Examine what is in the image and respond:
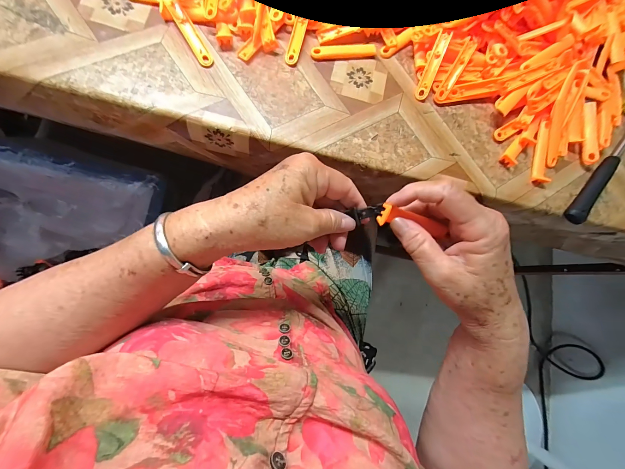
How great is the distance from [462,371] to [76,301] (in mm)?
312

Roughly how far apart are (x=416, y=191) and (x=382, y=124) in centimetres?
13.8

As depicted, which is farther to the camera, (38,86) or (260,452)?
(38,86)

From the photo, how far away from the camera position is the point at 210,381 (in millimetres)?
163

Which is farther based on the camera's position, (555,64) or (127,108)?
(555,64)

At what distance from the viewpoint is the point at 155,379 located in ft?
0.516

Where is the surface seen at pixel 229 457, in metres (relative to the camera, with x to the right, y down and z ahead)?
(-0.048, 0.128, 0.153)

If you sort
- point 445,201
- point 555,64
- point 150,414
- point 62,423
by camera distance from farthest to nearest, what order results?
point 555,64 > point 445,201 > point 150,414 > point 62,423

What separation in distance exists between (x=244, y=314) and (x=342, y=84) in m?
0.274

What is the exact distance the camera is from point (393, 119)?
0.305 m

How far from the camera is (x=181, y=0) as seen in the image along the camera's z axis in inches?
10.96

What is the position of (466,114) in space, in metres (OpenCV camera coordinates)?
(0.189, -0.148, 0.325)

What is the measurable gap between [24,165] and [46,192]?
82 millimetres

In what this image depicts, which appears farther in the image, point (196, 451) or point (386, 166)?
point (386, 166)

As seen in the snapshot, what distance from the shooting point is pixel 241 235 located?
7.18 inches

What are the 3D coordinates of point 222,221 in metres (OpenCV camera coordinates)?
(-0.061, -0.009, 0.179)

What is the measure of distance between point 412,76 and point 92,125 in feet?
1.233

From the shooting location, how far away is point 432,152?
1.010ft

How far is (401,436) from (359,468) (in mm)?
68

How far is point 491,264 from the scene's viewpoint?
186mm

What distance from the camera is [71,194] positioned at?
58.5 centimetres

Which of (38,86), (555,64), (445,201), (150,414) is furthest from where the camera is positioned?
(555,64)

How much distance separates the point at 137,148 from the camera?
0.648m
